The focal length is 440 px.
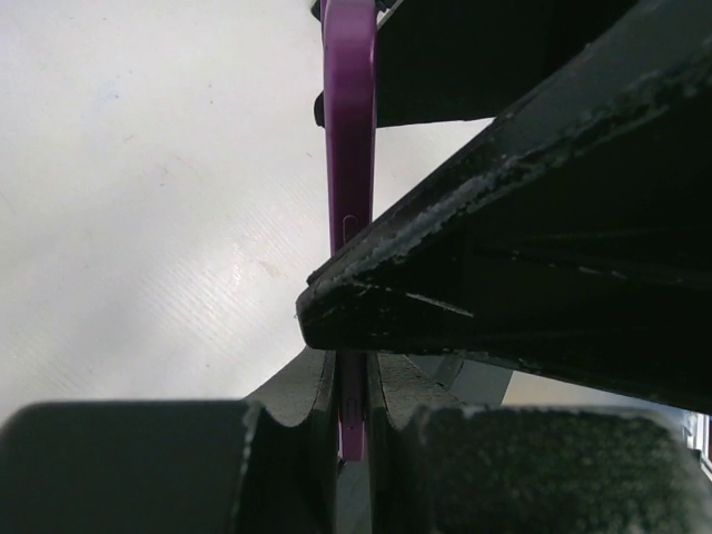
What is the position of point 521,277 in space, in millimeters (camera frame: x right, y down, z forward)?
(25, 1, 66)

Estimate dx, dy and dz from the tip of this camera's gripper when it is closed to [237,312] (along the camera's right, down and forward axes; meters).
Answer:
(-0.095, 0.013, 0.199)

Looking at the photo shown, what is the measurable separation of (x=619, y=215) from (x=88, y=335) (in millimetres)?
316

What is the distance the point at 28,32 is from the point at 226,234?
0.659ft

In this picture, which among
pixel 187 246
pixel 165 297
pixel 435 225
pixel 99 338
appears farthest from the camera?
pixel 187 246

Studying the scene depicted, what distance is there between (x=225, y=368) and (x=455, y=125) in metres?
0.449

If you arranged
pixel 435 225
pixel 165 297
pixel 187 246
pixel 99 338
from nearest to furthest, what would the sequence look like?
pixel 435 225 → pixel 99 338 → pixel 165 297 → pixel 187 246

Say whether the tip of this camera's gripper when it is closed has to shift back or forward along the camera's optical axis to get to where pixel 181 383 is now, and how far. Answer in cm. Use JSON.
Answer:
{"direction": "forward", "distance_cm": 16.0}

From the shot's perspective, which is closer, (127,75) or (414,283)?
(414,283)

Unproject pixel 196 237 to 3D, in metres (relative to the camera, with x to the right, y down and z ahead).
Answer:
(-0.129, -0.029, 0.347)

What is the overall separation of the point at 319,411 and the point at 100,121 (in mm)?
350

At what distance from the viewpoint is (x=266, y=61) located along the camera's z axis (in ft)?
1.441

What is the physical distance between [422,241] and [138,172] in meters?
0.334

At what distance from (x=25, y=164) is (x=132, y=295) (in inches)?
4.43

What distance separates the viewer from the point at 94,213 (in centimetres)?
30.9

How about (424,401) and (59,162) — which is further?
(59,162)

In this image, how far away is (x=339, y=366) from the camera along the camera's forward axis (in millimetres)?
104

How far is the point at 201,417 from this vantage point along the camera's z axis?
0.109ft

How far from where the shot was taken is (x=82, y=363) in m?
0.279

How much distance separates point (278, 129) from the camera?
423 millimetres

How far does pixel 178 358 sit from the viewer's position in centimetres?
31.3

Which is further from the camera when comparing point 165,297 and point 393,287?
point 165,297

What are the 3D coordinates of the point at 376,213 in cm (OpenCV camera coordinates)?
(1.9, -6.5, 46.4)

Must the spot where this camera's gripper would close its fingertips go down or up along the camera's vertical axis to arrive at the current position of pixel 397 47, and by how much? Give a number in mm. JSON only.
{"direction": "up", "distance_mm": 86}

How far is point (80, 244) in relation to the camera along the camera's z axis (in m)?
0.298

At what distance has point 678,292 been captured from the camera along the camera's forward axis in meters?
0.067

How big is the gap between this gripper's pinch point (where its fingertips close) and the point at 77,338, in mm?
226
